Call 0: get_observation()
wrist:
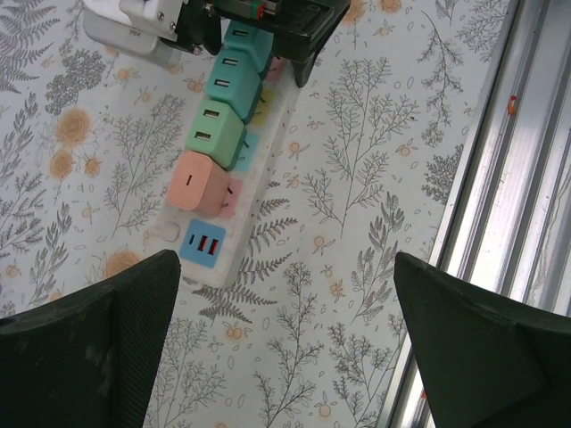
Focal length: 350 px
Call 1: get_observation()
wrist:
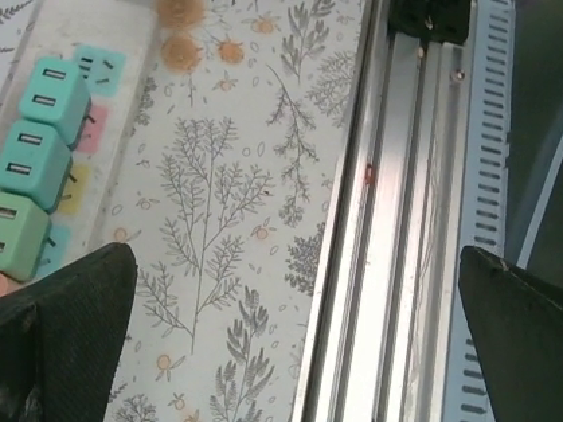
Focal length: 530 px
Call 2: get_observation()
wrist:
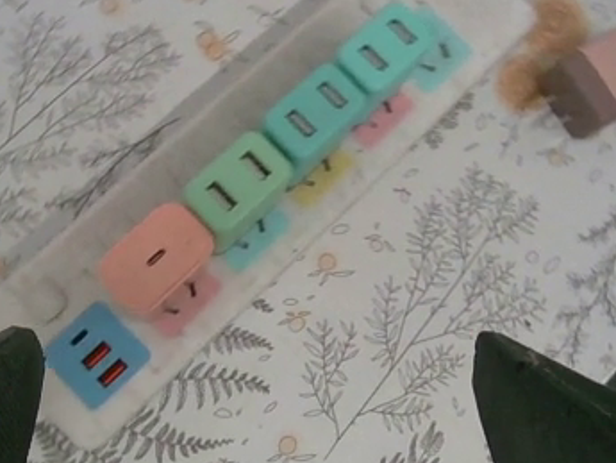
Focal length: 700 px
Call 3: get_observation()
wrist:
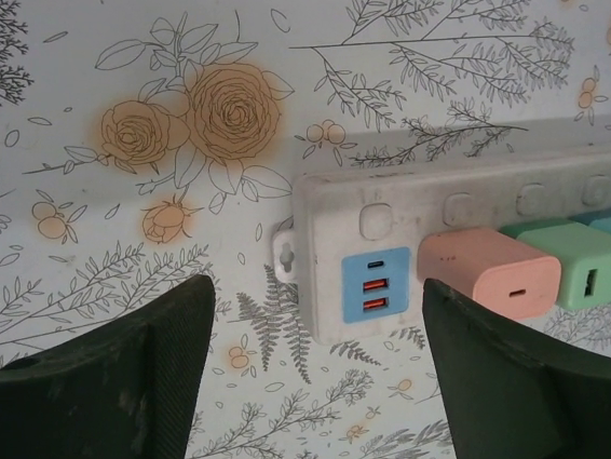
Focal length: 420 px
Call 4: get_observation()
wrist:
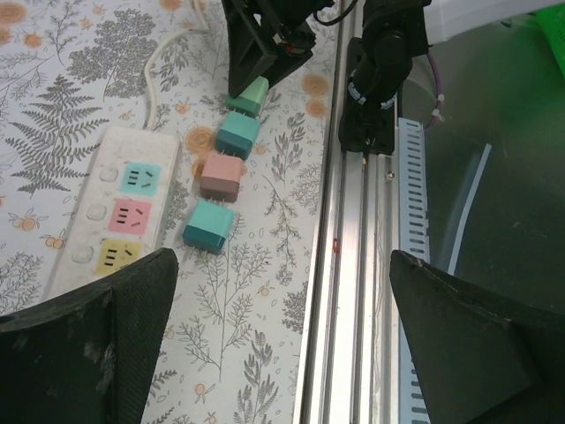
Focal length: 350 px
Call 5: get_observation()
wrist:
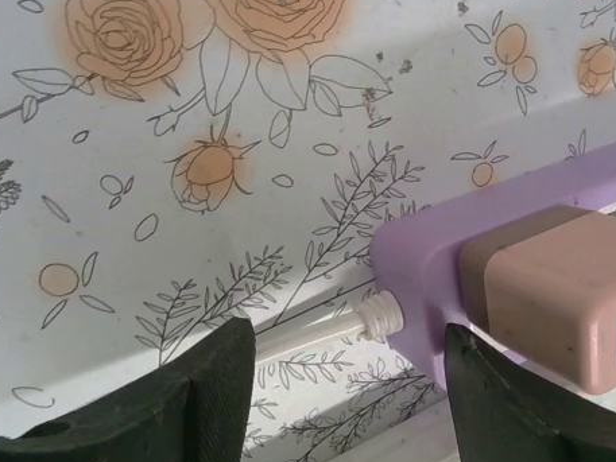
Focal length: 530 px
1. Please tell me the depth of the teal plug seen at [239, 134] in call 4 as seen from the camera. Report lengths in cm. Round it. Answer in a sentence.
From where the picture was taken, the teal plug seen at [239, 134] in call 4 is about 39 centimeters away.
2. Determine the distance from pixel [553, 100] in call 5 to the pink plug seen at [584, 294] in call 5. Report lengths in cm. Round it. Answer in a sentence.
The 3D distance between pixel [553, 100] in call 5 and the pink plug seen at [584, 294] in call 5 comes to 10 centimeters.
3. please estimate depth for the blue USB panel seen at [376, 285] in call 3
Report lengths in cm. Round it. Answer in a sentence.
The blue USB panel seen at [376, 285] in call 3 lies at roughly 20 centimeters from the camera.
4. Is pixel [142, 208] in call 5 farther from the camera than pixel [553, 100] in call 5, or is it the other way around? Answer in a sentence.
Of pixel [142, 208] in call 5 and pixel [553, 100] in call 5, the more remote from the camera is pixel [553, 100] in call 5.
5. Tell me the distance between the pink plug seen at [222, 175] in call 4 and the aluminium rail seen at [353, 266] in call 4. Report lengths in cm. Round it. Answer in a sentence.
Going straight from the pink plug seen at [222, 175] in call 4 to the aluminium rail seen at [353, 266] in call 4 covers 18 centimeters.
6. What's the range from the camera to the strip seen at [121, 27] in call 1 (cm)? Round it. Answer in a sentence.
In camera coordinates, the strip seen at [121, 27] in call 1 has a depth of 37 centimeters.
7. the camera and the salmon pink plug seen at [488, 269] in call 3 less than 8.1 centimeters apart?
no
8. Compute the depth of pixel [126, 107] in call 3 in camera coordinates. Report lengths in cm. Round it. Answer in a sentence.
Seen from the camera, pixel [126, 107] in call 3 lies at a depth of 17 centimeters.
